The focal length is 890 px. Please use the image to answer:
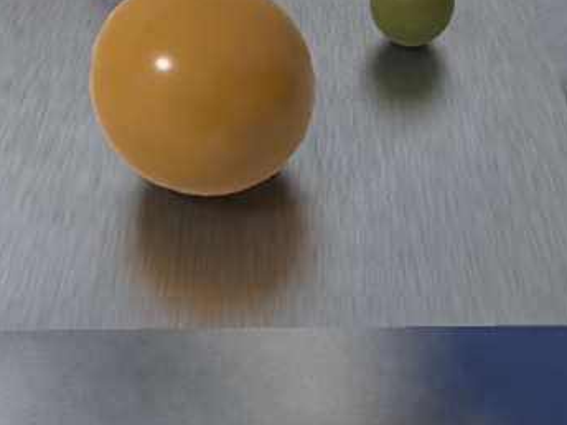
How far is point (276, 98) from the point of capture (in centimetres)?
30.6

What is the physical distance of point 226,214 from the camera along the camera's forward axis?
0.339 m

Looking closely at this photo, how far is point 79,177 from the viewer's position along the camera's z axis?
0.356 meters

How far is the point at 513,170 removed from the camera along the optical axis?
35.7 cm

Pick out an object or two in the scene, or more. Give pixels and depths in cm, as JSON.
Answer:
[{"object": "ball", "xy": [412, 0], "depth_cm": 39.9}]
